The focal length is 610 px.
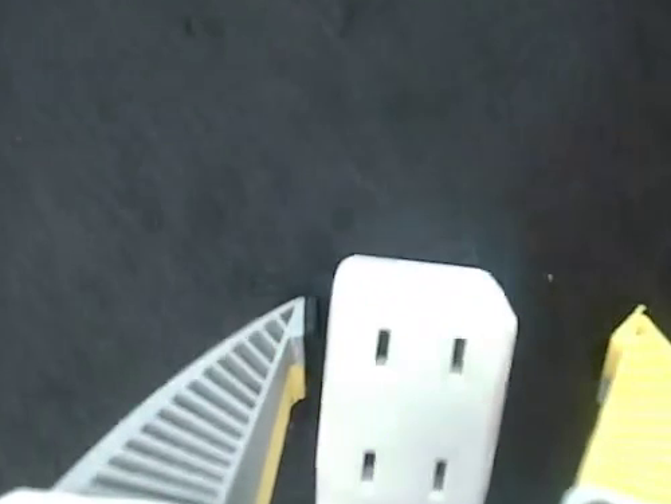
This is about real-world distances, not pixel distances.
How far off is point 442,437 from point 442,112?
0.162 feet

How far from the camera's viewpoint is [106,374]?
4.39 inches

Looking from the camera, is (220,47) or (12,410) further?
(12,410)

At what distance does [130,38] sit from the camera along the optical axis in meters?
0.095

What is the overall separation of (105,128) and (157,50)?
1.5 centimetres

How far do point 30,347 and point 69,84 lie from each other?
0.155 ft

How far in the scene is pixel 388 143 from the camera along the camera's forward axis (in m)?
0.097

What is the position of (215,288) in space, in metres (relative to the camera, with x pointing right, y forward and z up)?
(-0.021, 0.105, -0.006)

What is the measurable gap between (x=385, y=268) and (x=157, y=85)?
1.82 inches

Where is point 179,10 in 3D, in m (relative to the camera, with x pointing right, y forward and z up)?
(-0.024, 0.093, 0.037)

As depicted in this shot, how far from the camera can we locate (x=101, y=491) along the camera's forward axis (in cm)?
8.2

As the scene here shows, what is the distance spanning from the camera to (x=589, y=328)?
4.08 inches

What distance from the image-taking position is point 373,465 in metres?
0.093

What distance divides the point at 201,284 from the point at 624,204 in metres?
0.071

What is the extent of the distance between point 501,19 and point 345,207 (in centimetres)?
3.7

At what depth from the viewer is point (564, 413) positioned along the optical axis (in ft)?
0.355

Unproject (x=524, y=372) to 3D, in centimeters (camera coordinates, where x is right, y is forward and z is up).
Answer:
(3.3, 10.7, -2.1)

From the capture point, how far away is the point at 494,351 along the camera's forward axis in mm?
88

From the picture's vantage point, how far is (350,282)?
89mm

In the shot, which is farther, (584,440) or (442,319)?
(584,440)
